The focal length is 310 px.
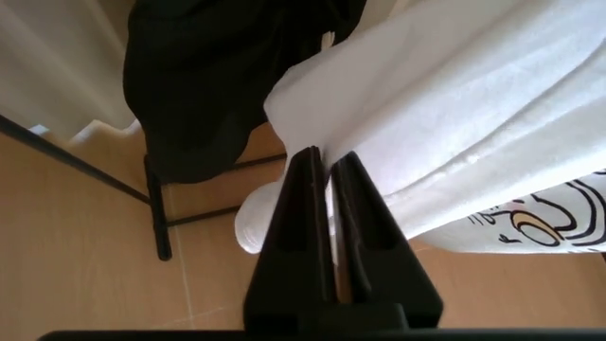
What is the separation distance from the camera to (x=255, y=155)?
126.0 cm

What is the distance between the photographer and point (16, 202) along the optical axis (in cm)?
111.5

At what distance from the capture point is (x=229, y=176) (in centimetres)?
122.3

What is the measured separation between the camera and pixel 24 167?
3.797 ft

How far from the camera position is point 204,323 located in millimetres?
1061

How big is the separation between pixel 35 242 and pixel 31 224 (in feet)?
0.23

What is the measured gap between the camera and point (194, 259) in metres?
1.13

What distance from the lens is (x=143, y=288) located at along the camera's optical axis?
42.61 inches

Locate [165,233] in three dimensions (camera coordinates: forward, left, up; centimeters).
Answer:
(113.2, 50.3, -23.9)

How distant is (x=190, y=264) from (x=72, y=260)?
417mm

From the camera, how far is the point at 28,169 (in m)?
1.16

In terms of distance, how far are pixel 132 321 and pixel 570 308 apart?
5.383ft

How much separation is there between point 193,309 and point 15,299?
1.941ft

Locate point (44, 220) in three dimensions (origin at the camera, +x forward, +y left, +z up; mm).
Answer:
(1113, 942, -189)

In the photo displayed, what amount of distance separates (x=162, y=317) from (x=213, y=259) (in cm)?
25.5

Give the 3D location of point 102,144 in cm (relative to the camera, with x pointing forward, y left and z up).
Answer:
(120.8, 78.5, 9.7)

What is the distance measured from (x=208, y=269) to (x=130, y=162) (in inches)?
20.41

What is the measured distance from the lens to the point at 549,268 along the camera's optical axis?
1236 mm
